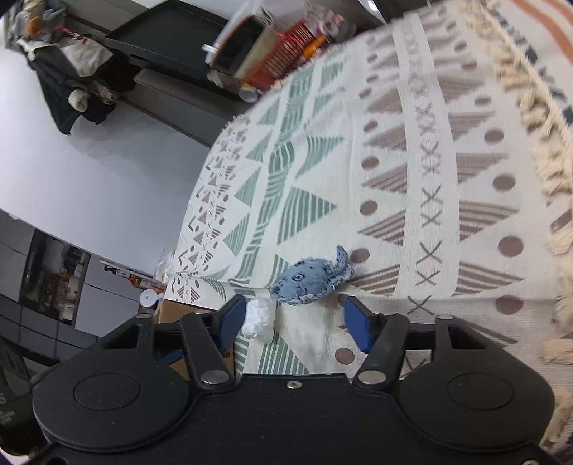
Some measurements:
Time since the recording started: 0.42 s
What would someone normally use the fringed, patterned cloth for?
Covering a bed or other furniture
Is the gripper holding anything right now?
No, the black gripper's jaws are open and not holding anything.
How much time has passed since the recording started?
0.42 s
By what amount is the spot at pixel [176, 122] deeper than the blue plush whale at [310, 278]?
49.8 inches
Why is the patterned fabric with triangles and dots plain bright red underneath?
It isn't red; its background is white.
